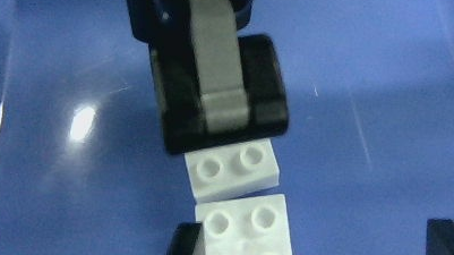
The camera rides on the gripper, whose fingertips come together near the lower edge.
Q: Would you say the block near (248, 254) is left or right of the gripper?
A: left
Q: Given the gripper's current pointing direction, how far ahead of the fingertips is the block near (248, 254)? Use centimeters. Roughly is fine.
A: 2
